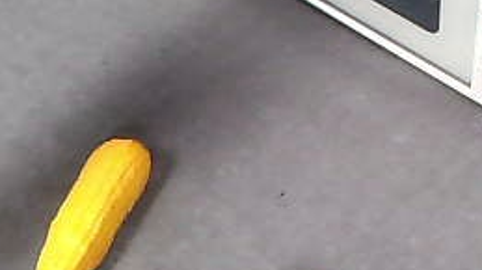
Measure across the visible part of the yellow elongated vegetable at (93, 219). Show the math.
Physical size ≈ 4.2 cm
Endpoints: (64, 203), (116, 232)
Size in the image = √((116 − 64)² + (232 − 203)²) = 60 px
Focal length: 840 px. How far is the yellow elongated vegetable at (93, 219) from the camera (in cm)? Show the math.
Depth = focal length × physical size / size in the image = 840 × 4.2 / 60 = 58.8 cm
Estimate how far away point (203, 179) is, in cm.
66.0
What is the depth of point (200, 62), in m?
0.73
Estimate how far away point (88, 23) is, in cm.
76.6
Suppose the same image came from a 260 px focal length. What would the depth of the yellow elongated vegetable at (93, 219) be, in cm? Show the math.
Depth = focal length × physical size / size in the image = 260 × 4.2 / 60 = 18.2 cm
